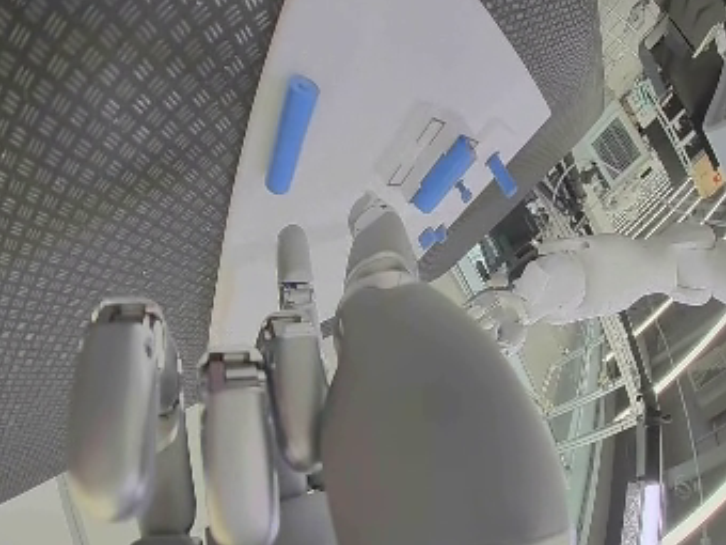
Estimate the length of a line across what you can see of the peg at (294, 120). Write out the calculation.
Real span ≈ 5.0 cm
Edge pixels: (278, 192), (305, 78)
Span in pixels = √((305 − 278)² + (192 − 78)²) = 117 px
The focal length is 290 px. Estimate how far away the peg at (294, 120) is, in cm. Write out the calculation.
Distance = focal length × real span / span in pixels = 290 × 5.0 / 117 = 12.4 cm
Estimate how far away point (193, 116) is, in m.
0.102
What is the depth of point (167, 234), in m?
0.142
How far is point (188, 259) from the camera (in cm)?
16.9
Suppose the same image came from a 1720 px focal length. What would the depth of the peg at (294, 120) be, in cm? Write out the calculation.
Distance = focal length × real span / span in pixels = 1720 × 5.0 / 117 = 73.5 cm
